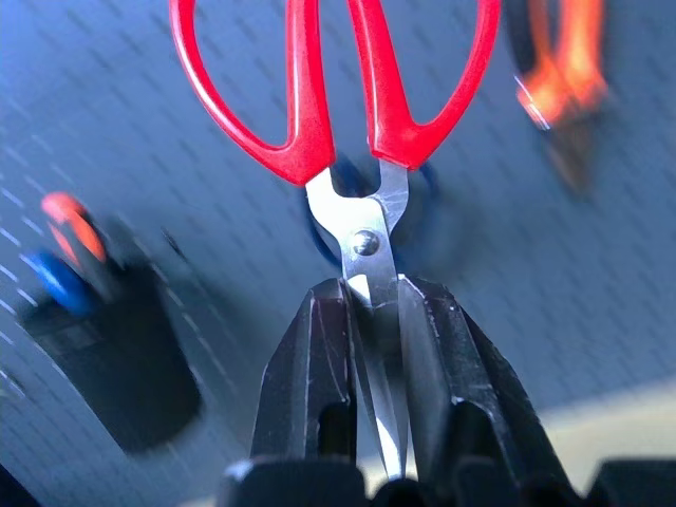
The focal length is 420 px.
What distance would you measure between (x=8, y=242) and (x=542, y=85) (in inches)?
15.13

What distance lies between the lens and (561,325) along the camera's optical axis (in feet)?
1.012

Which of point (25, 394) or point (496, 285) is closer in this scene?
point (496, 285)

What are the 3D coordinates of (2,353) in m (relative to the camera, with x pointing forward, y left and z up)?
(0.360, 0.293, -0.086)

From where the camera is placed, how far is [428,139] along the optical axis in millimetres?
98

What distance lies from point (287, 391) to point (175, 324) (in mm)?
296

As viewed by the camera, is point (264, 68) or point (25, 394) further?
point (25, 394)

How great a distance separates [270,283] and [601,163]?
23.4 cm

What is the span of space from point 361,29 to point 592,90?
207 mm

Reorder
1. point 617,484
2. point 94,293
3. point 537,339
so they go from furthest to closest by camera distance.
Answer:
point 537,339
point 94,293
point 617,484

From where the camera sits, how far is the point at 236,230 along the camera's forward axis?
29.4 cm

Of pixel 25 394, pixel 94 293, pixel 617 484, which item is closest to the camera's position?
pixel 617 484

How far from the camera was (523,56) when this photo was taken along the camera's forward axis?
0.235 meters

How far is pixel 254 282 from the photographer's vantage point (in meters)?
0.312

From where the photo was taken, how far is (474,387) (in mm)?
66

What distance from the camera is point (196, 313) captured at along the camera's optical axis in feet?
1.074

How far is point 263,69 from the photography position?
9.79 inches

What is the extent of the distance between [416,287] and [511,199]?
21.0 centimetres

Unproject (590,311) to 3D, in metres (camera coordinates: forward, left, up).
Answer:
(0.301, -0.184, -0.041)

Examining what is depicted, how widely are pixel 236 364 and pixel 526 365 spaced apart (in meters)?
0.234

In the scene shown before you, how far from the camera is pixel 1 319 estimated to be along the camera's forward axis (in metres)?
0.343

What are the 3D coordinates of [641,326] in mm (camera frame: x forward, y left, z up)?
(304, -224, -53)

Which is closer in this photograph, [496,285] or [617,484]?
[617,484]
